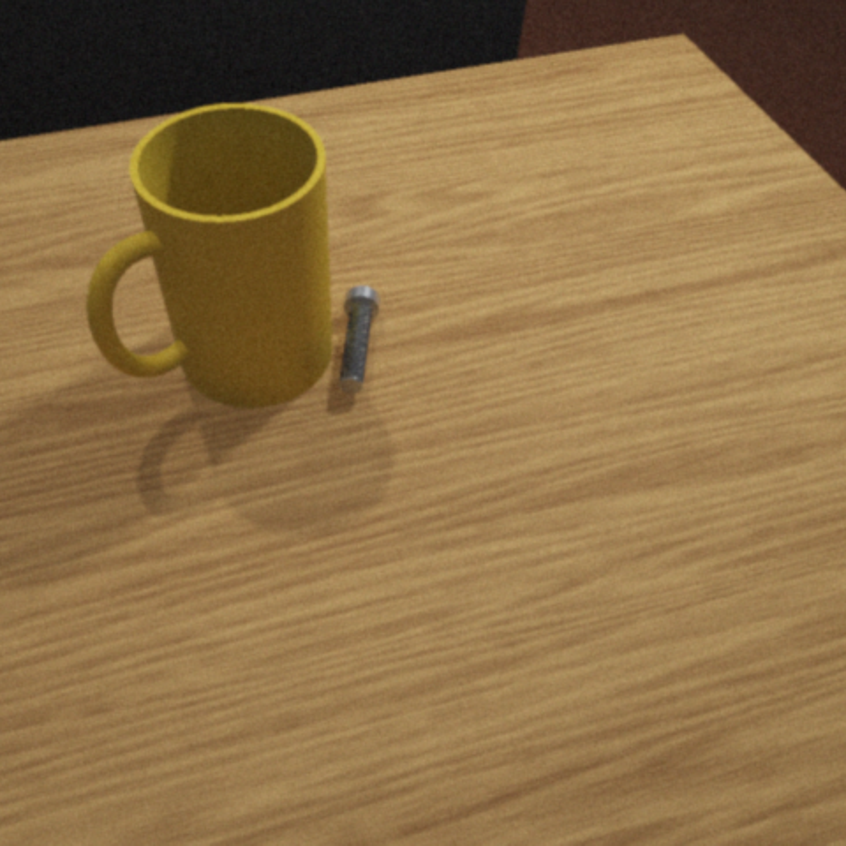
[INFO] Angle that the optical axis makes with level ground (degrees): 53°
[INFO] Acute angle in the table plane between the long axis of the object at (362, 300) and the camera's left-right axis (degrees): 87°
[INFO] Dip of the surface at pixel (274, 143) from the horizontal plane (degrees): 90°
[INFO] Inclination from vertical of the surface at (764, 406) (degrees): 90°
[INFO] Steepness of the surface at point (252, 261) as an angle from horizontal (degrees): 90°
